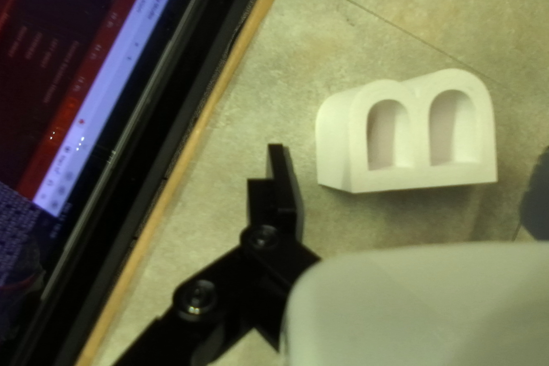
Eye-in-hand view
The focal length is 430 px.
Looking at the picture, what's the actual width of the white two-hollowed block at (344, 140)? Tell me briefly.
Probably around 1.7 inches.

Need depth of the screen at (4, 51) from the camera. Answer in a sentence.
The depth is 8.4 inches.

